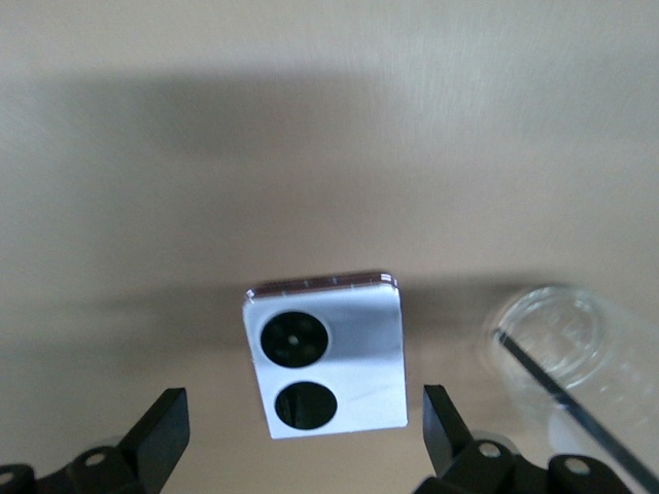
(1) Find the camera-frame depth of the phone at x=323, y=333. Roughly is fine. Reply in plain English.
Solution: As far as I can tell, the phone at x=323, y=333 is 19 centimetres from the camera.
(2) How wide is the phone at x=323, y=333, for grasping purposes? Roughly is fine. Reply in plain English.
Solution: A grasp on the phone at x=323, y=333 requires a jaw opening of about 7 centimetres.
